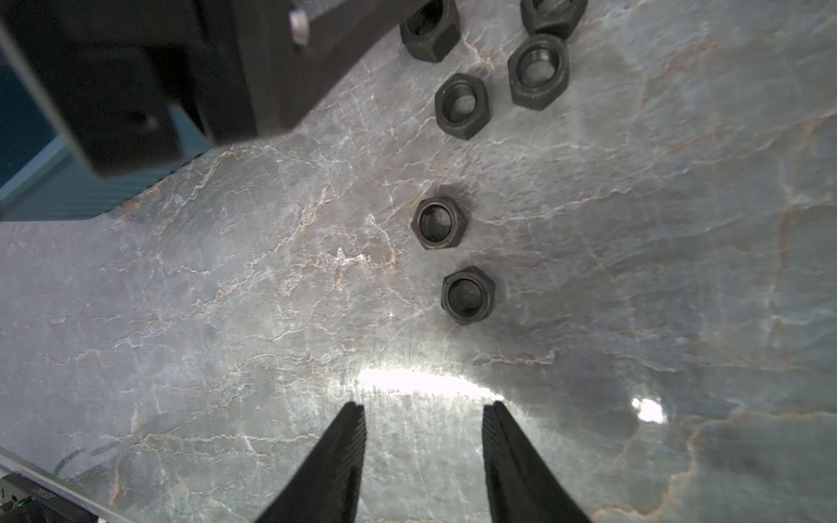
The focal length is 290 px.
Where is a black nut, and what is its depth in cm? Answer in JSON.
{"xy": [539, 62], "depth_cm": 11.5}
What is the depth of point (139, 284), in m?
0.227
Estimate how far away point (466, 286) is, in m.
0.123
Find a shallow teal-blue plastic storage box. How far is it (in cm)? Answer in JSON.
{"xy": [79, 191], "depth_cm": 18.8}
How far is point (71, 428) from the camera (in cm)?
28.2
